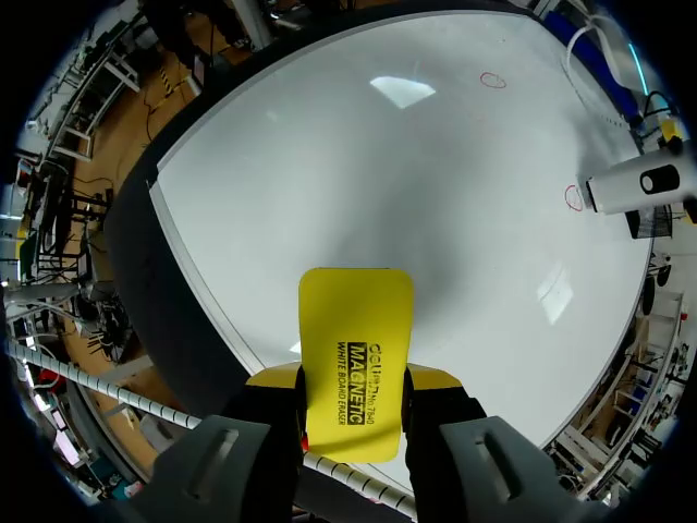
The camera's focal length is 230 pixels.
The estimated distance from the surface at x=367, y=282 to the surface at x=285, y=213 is 11 centimeters.
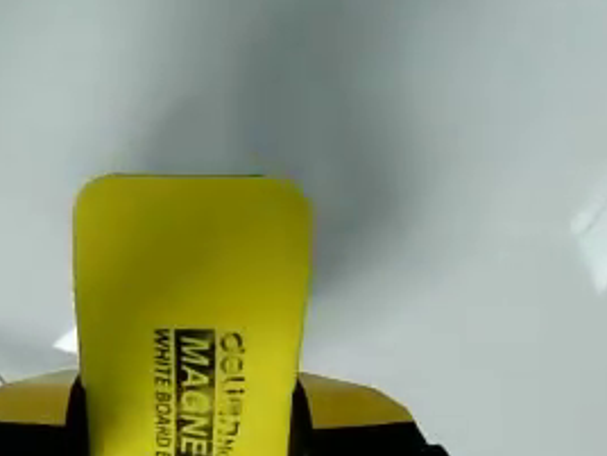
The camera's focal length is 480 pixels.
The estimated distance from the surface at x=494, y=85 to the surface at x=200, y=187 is 15 centimeters.
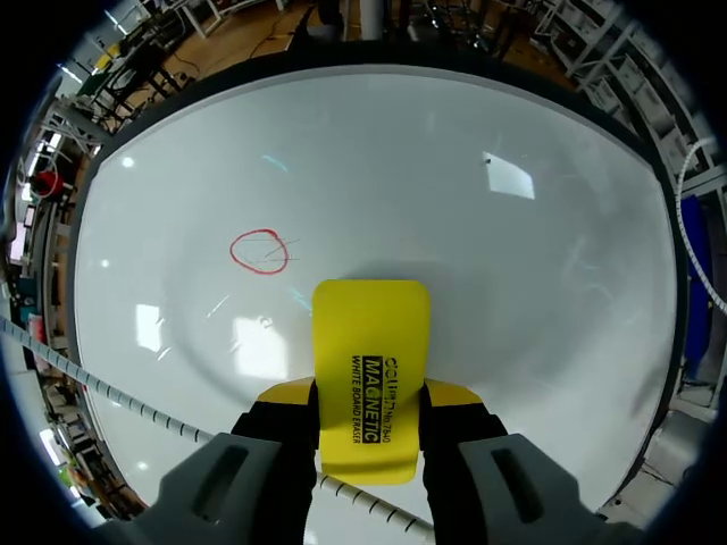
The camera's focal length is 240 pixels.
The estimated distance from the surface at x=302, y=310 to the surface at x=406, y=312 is 6 centimeters.
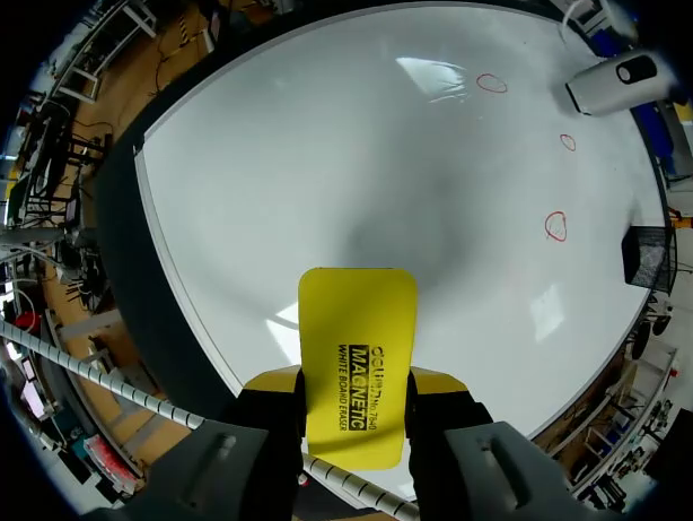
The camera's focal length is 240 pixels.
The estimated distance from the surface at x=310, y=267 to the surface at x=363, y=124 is 12 centimeters.
